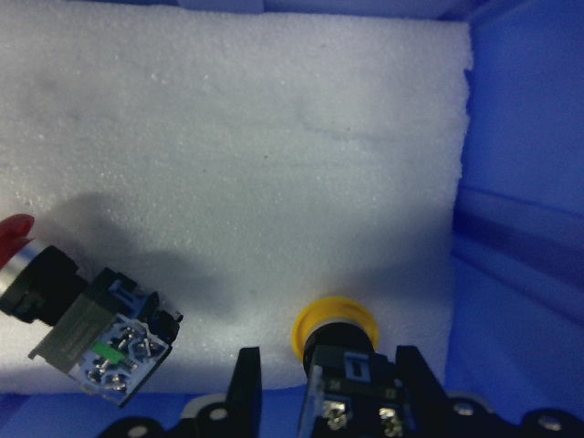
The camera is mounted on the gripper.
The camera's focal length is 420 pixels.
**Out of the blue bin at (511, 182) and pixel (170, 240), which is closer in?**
blue bin at (511, 182)

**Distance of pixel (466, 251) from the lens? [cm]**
18.7

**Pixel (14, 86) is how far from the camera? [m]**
0.169

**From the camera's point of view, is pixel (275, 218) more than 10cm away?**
Yes

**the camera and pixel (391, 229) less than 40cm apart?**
Yes

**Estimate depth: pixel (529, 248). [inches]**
5.8

